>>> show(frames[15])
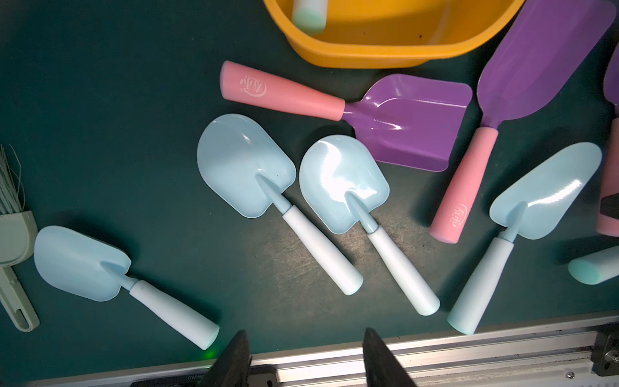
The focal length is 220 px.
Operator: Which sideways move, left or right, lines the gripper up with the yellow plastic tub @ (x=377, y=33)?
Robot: right
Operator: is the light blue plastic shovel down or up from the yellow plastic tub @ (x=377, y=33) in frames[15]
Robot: down
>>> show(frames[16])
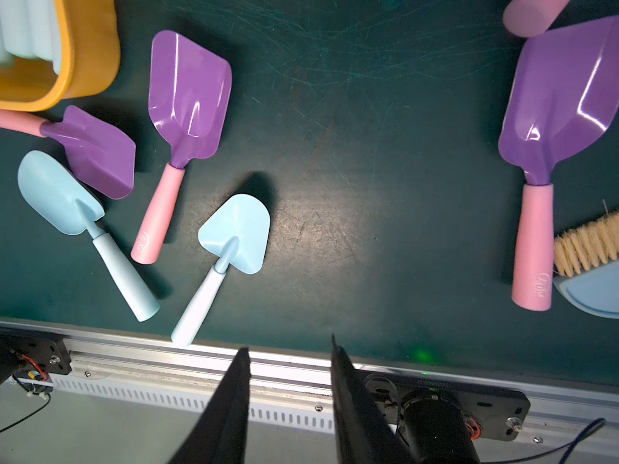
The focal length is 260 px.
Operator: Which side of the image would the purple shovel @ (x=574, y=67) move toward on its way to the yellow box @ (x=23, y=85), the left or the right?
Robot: left
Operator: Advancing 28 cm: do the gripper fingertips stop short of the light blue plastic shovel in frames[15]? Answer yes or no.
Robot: No.
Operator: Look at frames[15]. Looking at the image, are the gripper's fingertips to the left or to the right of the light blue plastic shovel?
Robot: left
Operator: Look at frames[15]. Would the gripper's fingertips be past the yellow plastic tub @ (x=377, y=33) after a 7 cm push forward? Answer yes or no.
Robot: No.
